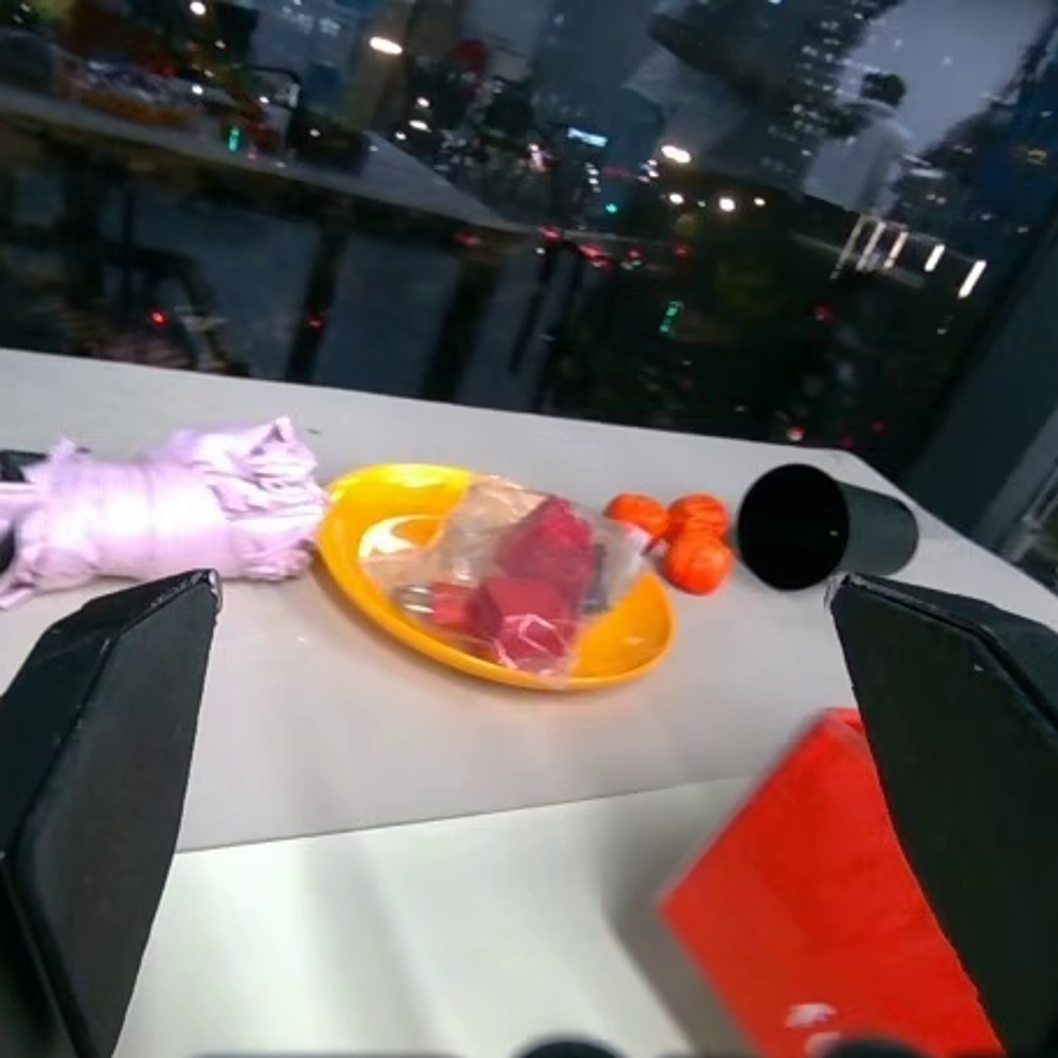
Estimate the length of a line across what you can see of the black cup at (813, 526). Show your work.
Real size ~ 11.1 cm
Endpoints: (738, 526), (917, 526)
Size in the image = 917 - 738 = 179 px
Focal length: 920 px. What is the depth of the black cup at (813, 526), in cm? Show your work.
Depth = focal length * real size / size in the image = 920 * 11.1 / 179 = 57.1 cm
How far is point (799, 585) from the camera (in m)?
0.582
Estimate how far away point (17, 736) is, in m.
0.067
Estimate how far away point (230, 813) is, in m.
0.309
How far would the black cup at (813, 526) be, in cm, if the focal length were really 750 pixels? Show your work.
Depth = focal length * real size / size in the image = 750 * 11.1 / 179 = 46.5 cm
